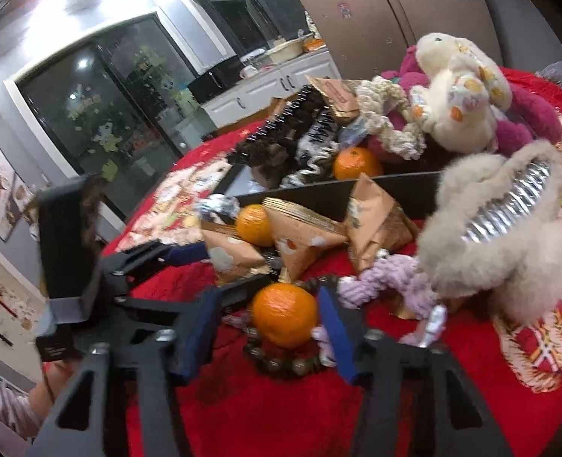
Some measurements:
1. Camera distance of the tangerine near (284, 315)? Round it.
The depth is 0.11 m.
2. Camera distance of the point at (296, 324)? Round it.
The depth is 0.11 m.
3. Camera distance of the point at (367, 141)? Round it.
The depth is 0.16 m.
4. Camera distance of the point at (81, 163)? Round it.
The depth is 1.12 m.
5. Camera distance of the point at (204, 110)? Round it.
The depth is 1.97 m.
6. Camera distance of the point at (417, 147)? Round it.
The depth is 0.13 m.
7. I want to know how far the point at (197, 173) is from the camera. Round it.
Estimated at 0.44 m.
